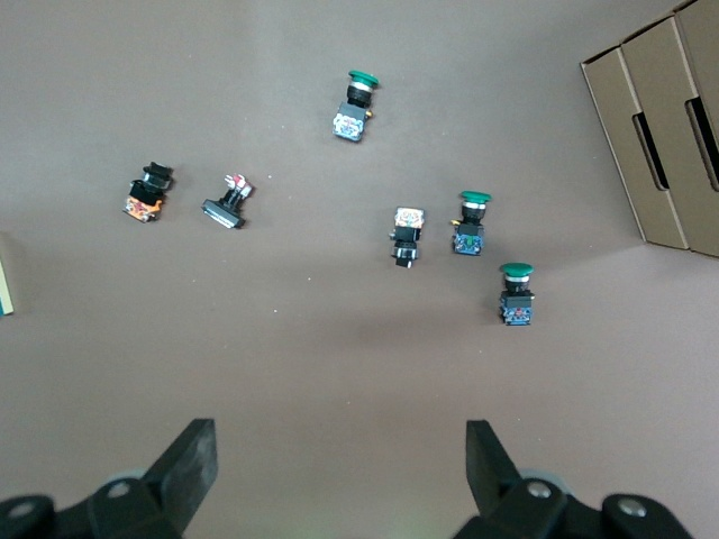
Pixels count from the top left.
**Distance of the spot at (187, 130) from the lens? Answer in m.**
Its depth is about 0.566m.

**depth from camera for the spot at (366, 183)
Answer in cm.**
That's 56.7cm.

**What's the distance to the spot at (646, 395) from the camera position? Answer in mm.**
Looks like 605mm.

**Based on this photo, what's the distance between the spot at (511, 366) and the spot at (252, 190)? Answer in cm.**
It comes to 43.1cm.

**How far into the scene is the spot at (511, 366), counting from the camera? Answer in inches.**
Estimated at 23.9in.

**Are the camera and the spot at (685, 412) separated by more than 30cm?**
Yes.

